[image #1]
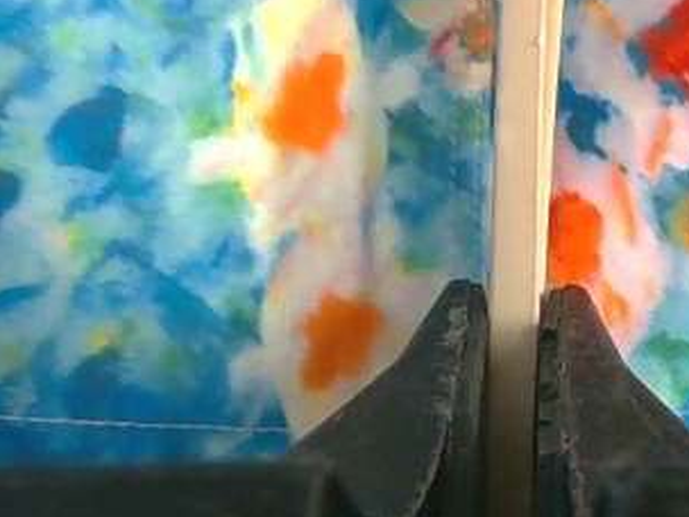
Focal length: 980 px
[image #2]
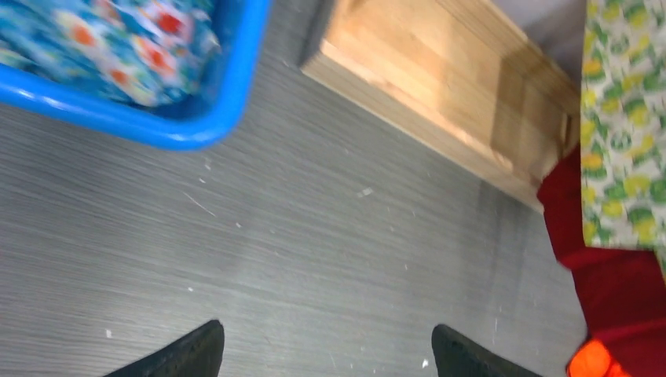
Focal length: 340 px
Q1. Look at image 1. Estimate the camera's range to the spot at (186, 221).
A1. 153 mm

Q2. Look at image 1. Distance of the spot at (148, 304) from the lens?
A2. 152 mm

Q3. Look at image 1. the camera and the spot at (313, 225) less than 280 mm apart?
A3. yes

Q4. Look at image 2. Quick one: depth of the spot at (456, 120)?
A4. 466 mm

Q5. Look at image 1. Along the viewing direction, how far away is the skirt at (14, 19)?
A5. 137 mm

